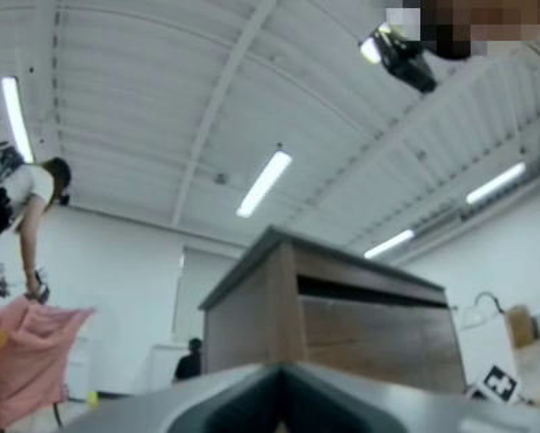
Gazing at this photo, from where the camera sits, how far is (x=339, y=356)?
0.693 ft

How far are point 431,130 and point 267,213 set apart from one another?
2.71m

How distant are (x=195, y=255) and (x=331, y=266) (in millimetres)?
3506

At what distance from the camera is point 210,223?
11.922 ft

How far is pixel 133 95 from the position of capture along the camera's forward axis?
6.124 ft

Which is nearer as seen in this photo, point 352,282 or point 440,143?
point 352,282

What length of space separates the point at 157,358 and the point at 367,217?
4003 millimetres

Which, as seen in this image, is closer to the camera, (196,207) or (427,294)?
(427,294)

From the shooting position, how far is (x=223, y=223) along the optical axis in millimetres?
3649

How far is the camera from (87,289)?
86.27 inches

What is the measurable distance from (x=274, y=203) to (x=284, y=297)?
3106 mm

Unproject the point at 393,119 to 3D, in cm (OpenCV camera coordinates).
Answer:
(143.1, -121.3, 217.8)

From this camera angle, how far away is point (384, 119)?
7.184 ft

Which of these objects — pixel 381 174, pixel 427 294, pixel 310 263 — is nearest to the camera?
pixel 310 263

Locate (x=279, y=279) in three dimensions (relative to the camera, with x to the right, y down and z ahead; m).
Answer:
(0.012, 0.082, 0.255)

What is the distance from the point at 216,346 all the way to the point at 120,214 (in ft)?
11.21

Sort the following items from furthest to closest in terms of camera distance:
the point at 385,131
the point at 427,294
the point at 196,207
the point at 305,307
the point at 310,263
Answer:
the point at 196,207 > the point at 385,131 > the point at 427,294 > the point at 310,263 > the point at 305,307

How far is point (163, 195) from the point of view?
9.872 feet

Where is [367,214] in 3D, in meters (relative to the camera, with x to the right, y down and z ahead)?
(1.791, -0.085, 3.566)

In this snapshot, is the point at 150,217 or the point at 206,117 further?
the point at 150,217

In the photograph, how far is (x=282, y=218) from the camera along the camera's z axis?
3628 millimetres

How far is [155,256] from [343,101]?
3.34 m

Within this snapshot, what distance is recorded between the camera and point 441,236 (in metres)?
3.47
